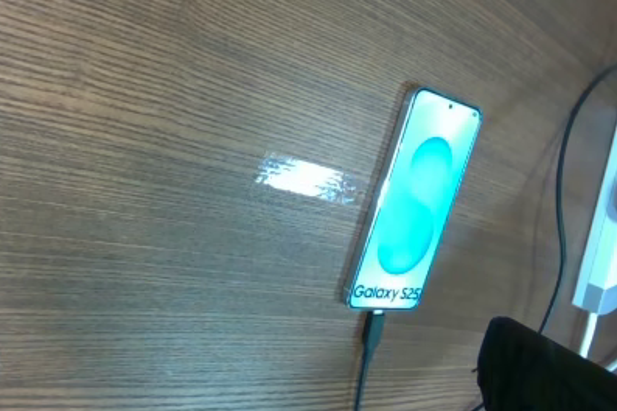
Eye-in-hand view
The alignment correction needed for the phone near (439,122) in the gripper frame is 12.2 centimeters right and 4.3 centimeters down.
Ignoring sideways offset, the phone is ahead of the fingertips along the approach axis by 22.4 centimeters.
